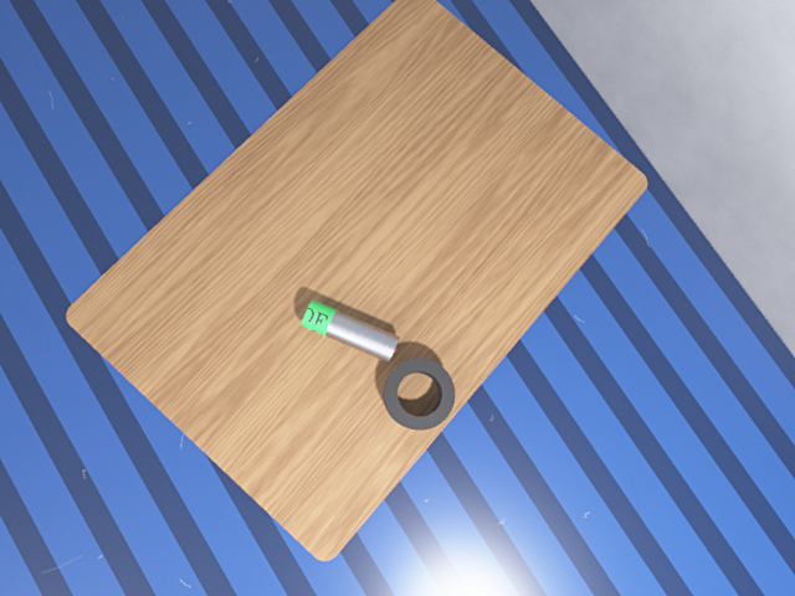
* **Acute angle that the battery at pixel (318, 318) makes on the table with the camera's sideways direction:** 23 deg
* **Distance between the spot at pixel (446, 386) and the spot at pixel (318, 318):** 10.4cm
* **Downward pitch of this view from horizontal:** 78 deg
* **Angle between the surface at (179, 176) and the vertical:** 90 deg
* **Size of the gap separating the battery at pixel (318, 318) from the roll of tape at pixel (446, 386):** 0.6cm
